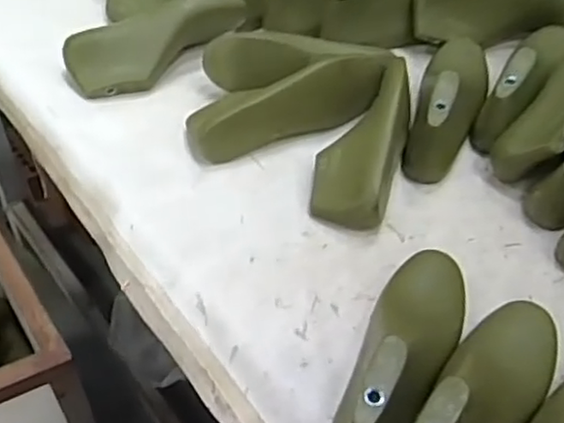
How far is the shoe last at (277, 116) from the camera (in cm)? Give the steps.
Edge pixels: (186, 133), (393, 57)
Actual size ≈ 27.1 cm
Size in the image = √((393 - 186)² + (133 - 57)²) = 221 px
Focal length ≈ 680 px
Depth = focal length · actual size / size in the image = 680 · 27.1 / 221 = 83.4 cm
